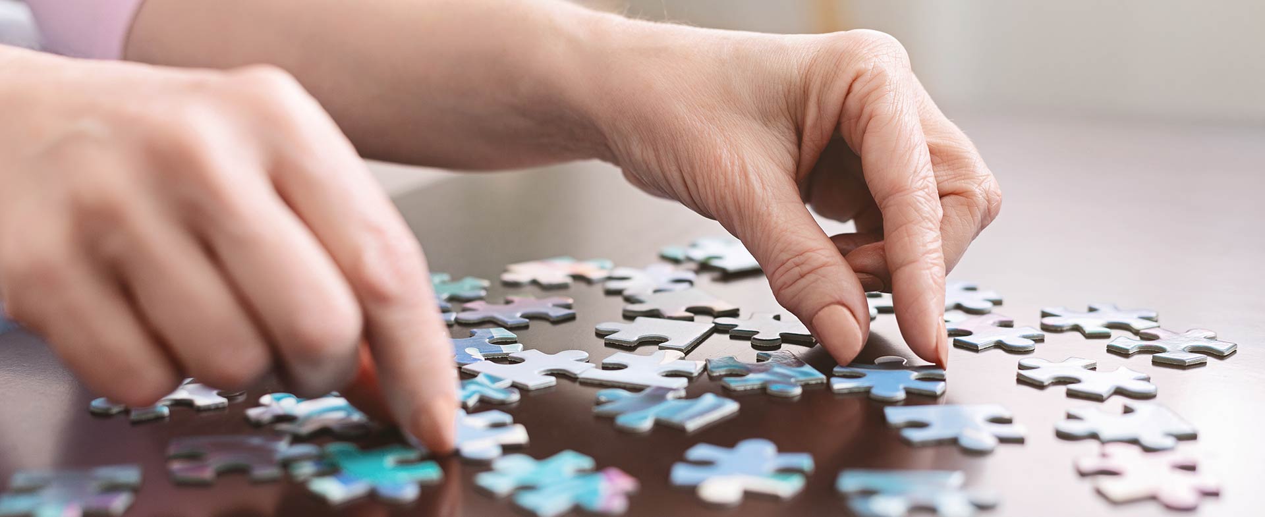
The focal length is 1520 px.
[request] Tell me which of the spot at [389, 53] and the gray puzzle piece seen at [662, 408] is more distant from the lens. Reply in plain English.
[reply] Of the spot at [389, 53] and the gray puzzle piece seen at [662, 408], the one with the larger depth is the spot at [389, 53].
[request] depth of the spot at [51, 270]
Use millimeters. Reply in plain English.
[reply] The spot at [51, 270] has a depth from the camera of 225 millimeters.
[request] How far away from the viewer does the spot at [438, 35] sit (millimeters)? Reply in plain English.
[reply] Looking through the camera, the spot at [438, 35] is about 393 millimeters away.
[request] Under 260 millimeters from the camera, the spot at [638, 124]?
[reply] No
[request] The spot at [51, 270] and the gray puzzle piece seen at [662, 408]: distance (millimeters)? Reply in plain English.
[reply] The gray puzzle piece seen at [662, 408] lies at a distance from the spot at [51, 270] of about 104 millimeters.
